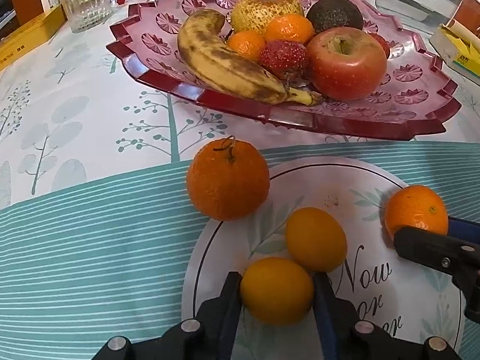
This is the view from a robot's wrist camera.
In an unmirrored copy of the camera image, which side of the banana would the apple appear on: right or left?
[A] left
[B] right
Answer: [B] right
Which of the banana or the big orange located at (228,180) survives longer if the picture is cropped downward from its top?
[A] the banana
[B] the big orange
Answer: [B] the big orange
